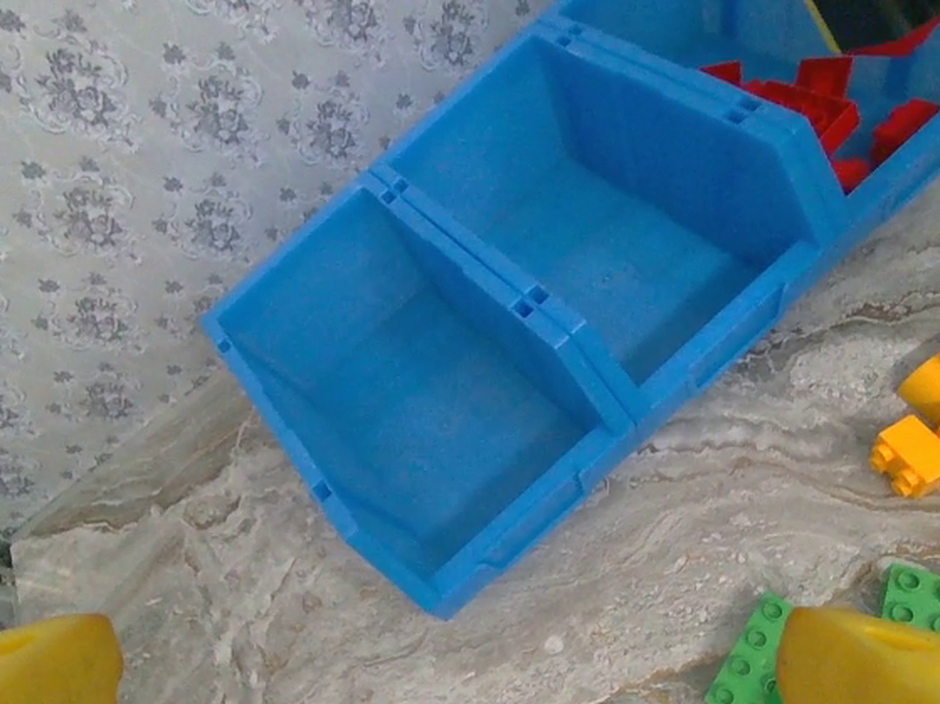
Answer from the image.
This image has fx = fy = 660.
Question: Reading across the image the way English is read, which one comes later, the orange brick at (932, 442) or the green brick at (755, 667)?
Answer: the orange brick

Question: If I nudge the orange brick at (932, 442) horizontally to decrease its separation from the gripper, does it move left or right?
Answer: left

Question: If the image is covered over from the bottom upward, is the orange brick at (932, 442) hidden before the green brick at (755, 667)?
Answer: no

